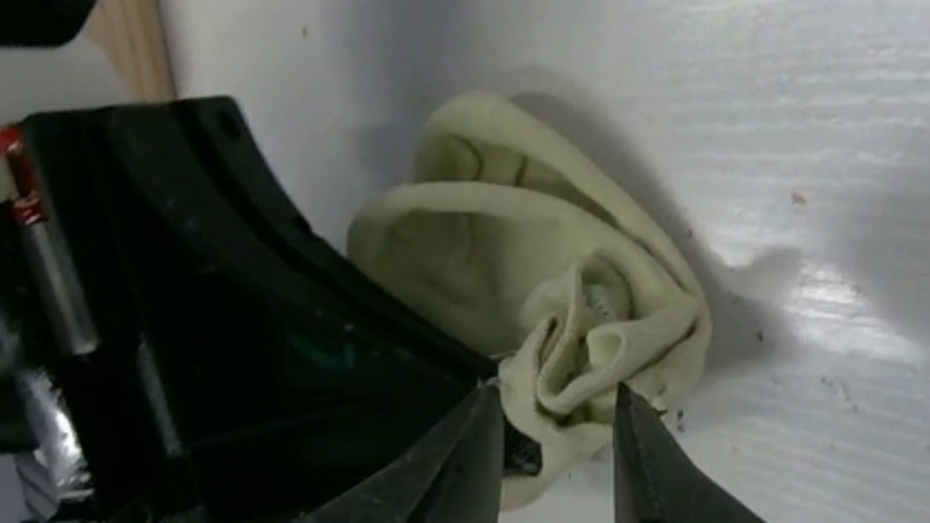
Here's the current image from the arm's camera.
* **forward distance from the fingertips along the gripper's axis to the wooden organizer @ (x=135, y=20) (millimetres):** 211
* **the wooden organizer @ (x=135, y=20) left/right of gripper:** left
